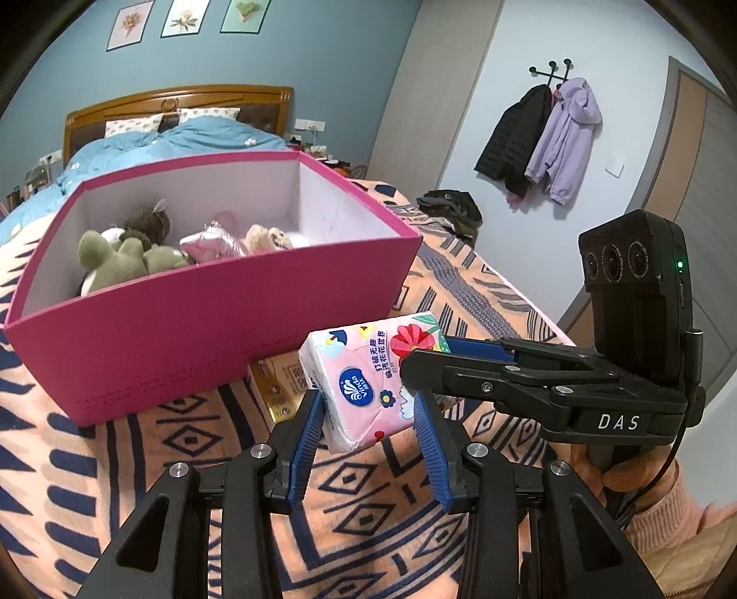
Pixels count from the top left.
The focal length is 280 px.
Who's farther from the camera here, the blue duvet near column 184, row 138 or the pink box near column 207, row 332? Looks like the blue duvet.
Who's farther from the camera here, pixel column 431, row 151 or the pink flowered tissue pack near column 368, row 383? Looks like pixel column 431, row 151.
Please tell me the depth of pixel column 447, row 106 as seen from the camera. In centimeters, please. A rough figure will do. Somewhere near 140 centimeters.
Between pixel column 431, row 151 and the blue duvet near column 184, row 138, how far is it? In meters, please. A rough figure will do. About 1.54 meters.
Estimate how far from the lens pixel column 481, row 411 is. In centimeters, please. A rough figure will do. Depth: 23 centimeters.
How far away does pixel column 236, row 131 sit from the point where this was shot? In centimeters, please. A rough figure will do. Its depth is about 120 centimeters.
